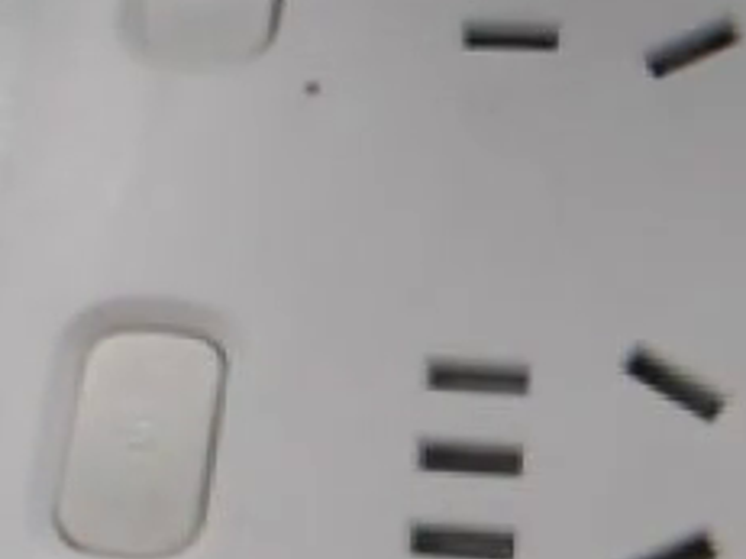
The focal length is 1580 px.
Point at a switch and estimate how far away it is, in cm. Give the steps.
Position in the image: (143, 431)
Endpoints: (121, 558), (158, 334)
Apparent size = √((158 - 121)² + (558 - 334)²) = 227 px
True size ≈ 1.7 cm
Depth = focal length · true size / apparent size = 1580 · 1.7 / 227 = 11.8 cm
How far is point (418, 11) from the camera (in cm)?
12.9
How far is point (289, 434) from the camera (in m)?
0.117
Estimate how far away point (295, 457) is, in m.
0.116
